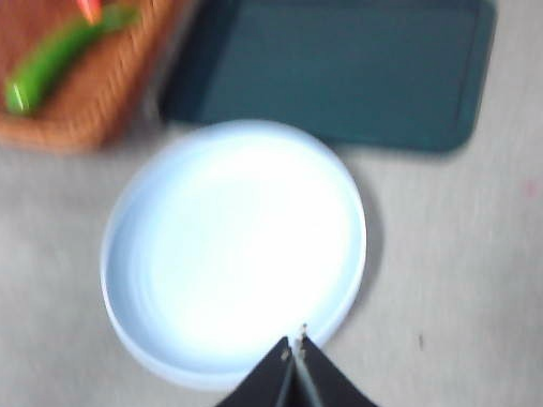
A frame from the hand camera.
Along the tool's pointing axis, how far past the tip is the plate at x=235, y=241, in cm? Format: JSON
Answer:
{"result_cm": 23.1}
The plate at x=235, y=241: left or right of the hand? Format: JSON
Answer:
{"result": "left"}
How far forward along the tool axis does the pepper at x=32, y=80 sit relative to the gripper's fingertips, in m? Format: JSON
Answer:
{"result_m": 0.347}
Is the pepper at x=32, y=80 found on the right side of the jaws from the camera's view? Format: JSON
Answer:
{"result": false}
